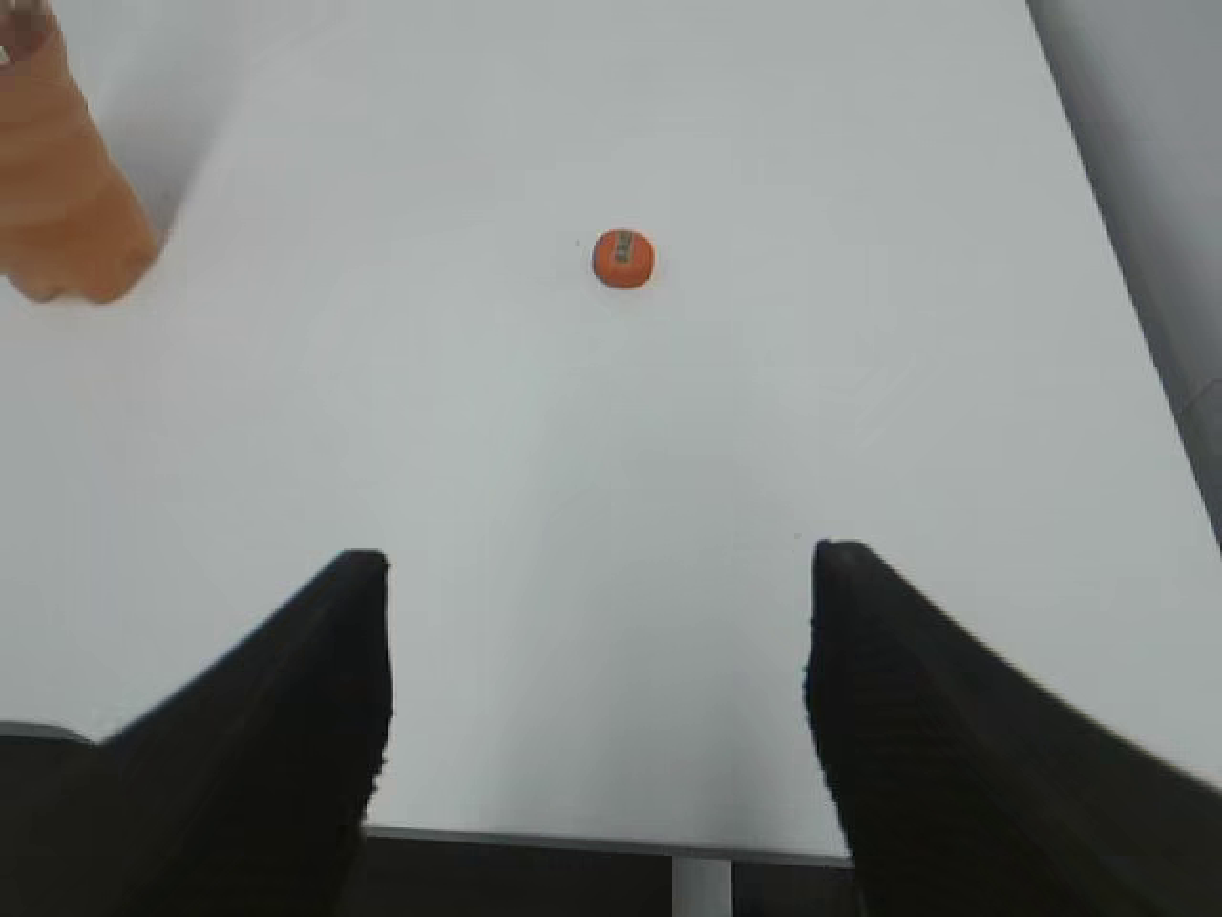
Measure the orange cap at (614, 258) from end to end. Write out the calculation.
True size ≈ 2.8 cm
Edges: (594, 258), (653, 258)
Apparent size = 653 − 594 = 59 px
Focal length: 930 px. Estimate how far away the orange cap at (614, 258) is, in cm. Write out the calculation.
Depth = focal length × true size ÷ apparent size = 930 × 2.8 ÷ 59 = 44.1 cm
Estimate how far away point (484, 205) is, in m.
0.47
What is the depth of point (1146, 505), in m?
0.40
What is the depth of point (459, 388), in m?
0.40
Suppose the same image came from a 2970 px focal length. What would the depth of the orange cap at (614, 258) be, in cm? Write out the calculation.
Depth = focal length × true size ÷ apparent size = 2970 × 2.8 ÷ 59 = 140.9 cm
